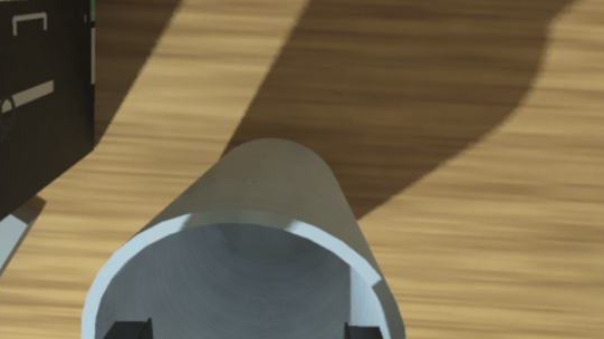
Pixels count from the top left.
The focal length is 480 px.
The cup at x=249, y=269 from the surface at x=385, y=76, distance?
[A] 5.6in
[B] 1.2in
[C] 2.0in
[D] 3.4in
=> D
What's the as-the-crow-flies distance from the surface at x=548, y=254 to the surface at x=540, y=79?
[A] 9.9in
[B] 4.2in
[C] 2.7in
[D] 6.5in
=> C
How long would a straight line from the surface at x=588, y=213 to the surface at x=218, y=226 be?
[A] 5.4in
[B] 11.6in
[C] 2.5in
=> A
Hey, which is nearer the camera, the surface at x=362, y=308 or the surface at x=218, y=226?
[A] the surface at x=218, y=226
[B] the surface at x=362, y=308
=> B
